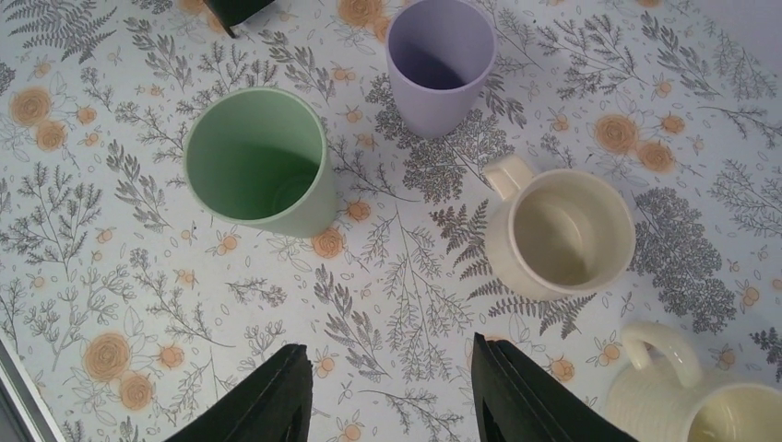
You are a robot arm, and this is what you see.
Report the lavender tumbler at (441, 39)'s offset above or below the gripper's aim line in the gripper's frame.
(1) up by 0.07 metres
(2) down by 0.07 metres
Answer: 1
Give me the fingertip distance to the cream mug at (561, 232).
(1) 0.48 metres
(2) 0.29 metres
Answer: 2
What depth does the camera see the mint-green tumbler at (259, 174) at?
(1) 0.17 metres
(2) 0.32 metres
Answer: 2
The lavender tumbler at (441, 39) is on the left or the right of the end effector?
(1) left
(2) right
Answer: 2
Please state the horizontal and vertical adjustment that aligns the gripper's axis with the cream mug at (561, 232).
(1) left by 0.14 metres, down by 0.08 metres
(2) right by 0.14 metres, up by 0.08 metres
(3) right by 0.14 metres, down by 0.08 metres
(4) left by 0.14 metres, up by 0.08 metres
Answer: 3
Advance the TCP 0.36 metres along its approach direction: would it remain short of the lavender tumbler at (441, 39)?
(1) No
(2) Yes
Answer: 1
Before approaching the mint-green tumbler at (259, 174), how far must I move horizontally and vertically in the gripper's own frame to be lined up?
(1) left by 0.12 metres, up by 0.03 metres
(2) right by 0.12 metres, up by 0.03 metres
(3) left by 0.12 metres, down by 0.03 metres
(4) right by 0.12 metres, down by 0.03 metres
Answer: 3
